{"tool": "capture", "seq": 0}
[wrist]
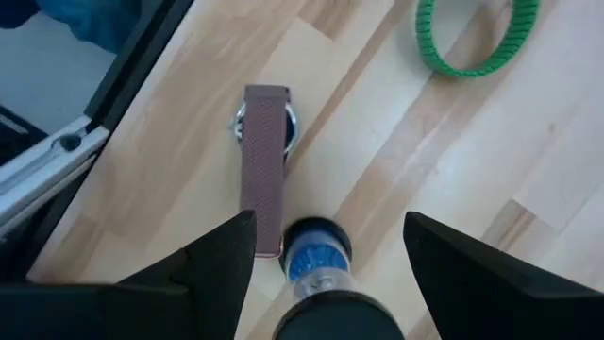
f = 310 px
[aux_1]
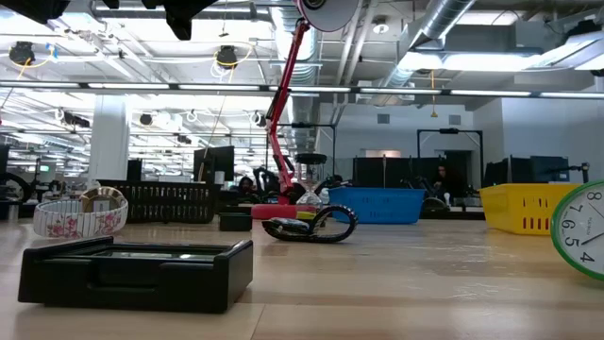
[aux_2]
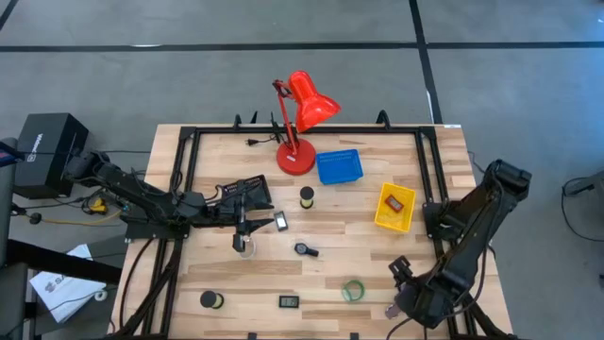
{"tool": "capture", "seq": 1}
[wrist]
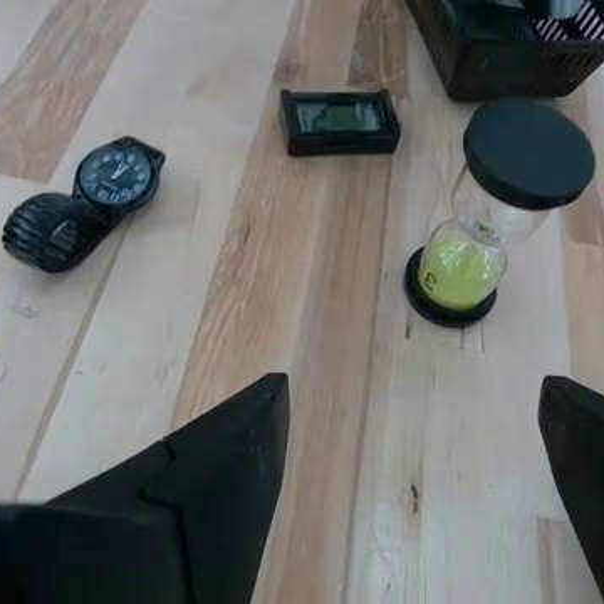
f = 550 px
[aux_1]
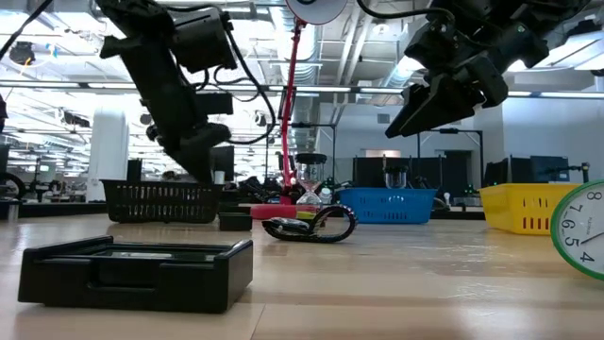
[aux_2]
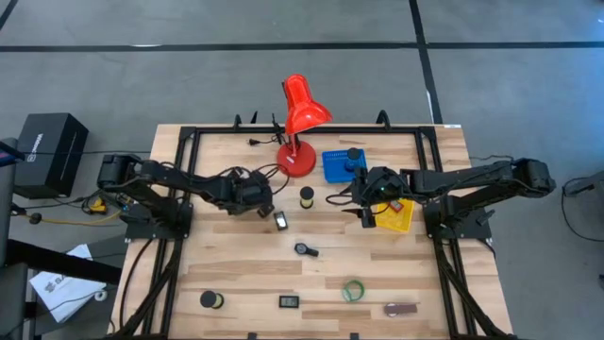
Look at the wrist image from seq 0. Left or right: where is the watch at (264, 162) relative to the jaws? left
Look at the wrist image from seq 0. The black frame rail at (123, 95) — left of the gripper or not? yes
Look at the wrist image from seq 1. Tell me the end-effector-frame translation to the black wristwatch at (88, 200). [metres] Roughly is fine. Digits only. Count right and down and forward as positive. [-0.14, -0.01, 0.15]
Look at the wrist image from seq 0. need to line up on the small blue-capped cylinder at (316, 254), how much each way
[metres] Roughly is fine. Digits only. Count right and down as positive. [0.00, 0.04]
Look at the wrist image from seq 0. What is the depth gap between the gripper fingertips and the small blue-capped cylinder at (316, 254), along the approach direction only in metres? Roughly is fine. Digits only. 0.03
